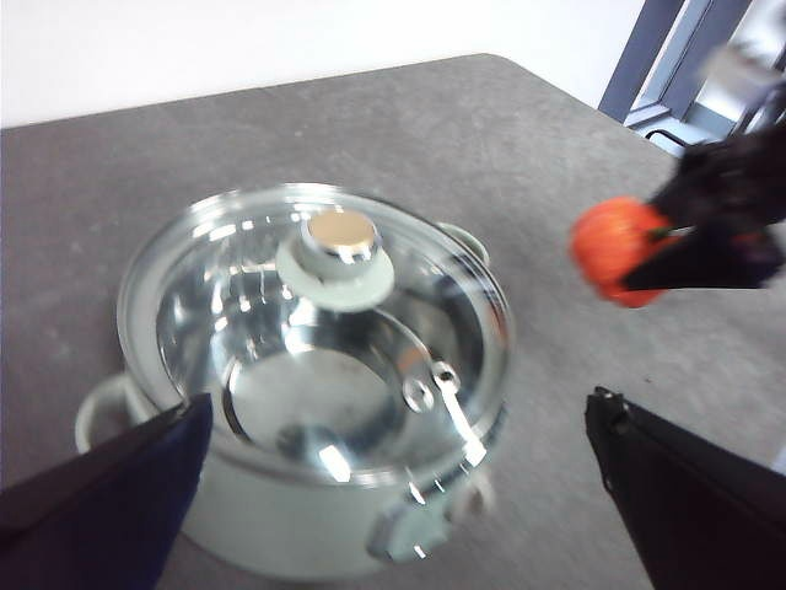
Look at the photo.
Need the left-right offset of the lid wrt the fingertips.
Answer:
Left by 5.1 cm.
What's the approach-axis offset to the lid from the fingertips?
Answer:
Approximately 31.6 cm.
